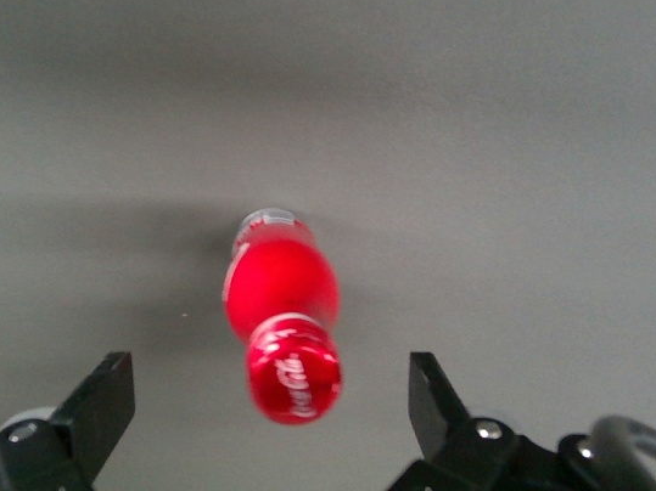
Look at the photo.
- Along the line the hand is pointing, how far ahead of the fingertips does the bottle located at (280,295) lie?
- approximately 2.0 cm
